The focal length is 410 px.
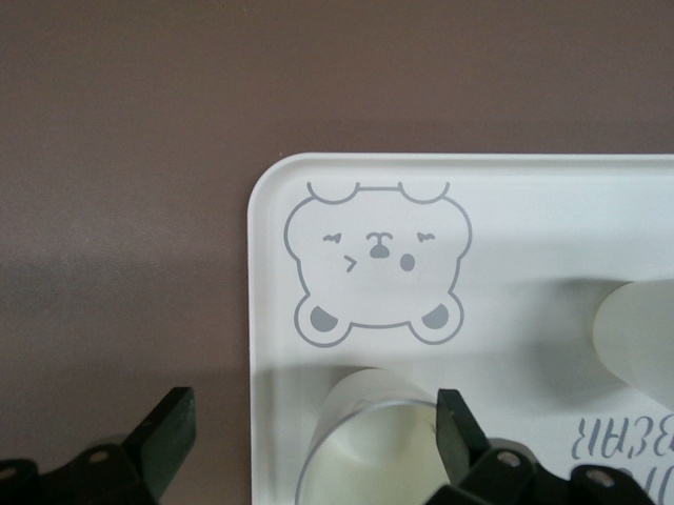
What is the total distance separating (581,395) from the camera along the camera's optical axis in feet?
0.76

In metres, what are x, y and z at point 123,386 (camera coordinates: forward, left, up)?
(0.223, 0.119, -0.071)

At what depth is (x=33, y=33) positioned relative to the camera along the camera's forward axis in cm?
22.1

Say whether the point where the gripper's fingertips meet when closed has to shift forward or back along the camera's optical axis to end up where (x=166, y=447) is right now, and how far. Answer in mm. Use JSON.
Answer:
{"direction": "back", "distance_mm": 36}

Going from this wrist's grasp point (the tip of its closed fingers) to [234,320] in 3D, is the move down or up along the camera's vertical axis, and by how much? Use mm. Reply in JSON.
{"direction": "up", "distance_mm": 27}

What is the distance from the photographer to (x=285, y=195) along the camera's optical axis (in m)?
0.22

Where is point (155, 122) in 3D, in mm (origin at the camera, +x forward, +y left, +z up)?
(224, 102, 74)

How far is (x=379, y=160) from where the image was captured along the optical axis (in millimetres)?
223

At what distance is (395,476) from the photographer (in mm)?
219

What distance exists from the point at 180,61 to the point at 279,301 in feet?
0.47

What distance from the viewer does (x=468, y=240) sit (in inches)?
8.98

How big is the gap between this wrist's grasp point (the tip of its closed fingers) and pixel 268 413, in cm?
6.9

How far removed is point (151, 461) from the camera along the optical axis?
0.12 metres

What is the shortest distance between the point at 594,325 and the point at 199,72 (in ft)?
0.87

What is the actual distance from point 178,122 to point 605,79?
245 millimetres

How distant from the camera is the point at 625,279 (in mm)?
232

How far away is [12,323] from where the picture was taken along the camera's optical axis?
22.1cm

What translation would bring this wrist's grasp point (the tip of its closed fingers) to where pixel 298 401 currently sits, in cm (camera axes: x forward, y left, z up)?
(5.9, 1.3, -1.7)

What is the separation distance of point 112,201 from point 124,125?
42mm

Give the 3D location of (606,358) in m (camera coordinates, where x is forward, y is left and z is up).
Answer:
(0.222, -0.146, -0.055)

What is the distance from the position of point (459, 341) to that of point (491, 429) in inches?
2.11

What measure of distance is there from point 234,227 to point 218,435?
11.5cm
